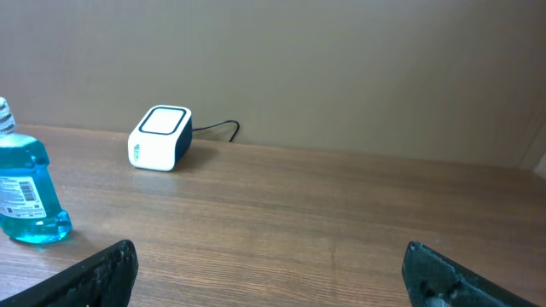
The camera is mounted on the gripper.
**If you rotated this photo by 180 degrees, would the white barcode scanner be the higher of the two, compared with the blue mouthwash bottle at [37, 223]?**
no

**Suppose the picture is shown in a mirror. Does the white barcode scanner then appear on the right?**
yes

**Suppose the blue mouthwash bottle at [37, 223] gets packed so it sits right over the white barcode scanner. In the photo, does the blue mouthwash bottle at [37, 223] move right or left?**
right

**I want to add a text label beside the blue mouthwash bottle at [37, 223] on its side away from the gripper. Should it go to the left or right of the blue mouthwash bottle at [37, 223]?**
left

